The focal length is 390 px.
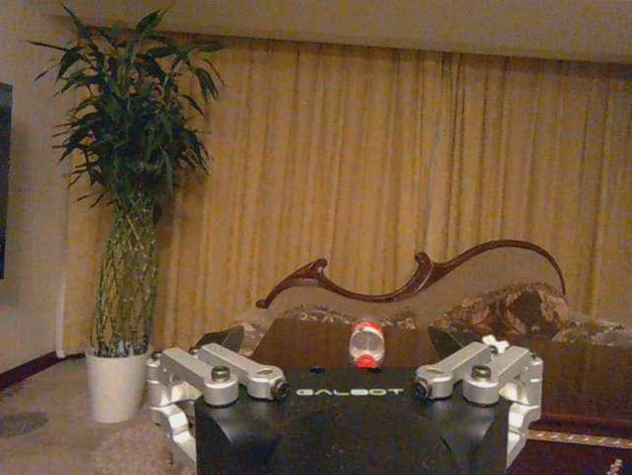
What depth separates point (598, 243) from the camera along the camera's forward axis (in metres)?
2.627

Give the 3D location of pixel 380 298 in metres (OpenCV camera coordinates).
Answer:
(0.355, 0.338, 2.130)

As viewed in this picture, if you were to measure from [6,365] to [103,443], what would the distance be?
38.45 inches

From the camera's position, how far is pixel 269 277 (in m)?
2.687

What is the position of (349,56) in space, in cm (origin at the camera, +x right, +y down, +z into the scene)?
(22.6, -123.8, 266.4)

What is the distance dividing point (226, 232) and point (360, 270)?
3.132ft

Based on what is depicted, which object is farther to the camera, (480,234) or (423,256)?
(480,234)

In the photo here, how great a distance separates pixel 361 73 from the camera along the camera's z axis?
2662mm

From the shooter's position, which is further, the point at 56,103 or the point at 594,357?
the point at 56,103

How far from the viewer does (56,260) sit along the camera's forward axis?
261.2 centimetres

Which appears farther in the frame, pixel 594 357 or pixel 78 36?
pixel 78 36

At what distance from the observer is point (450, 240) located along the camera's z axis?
2.632 meters

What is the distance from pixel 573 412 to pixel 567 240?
248.2 centimetres

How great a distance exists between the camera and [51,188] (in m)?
2.523

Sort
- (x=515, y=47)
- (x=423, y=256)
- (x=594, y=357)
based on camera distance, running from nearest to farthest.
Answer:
(x=594, y=357) → (x=423, y=256) → (x=515, y=47)

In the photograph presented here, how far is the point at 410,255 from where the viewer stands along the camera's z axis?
262.3cm

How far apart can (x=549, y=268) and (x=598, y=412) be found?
1744 millimetres

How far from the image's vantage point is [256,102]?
2.663 m

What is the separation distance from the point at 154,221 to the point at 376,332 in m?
1.837

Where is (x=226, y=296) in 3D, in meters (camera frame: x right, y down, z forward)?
(-0.621, 0.406, 2.690)

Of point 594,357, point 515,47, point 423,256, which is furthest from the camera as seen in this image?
point 515,47

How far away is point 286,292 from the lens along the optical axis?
212.6 cm

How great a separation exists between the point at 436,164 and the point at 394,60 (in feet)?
2.493
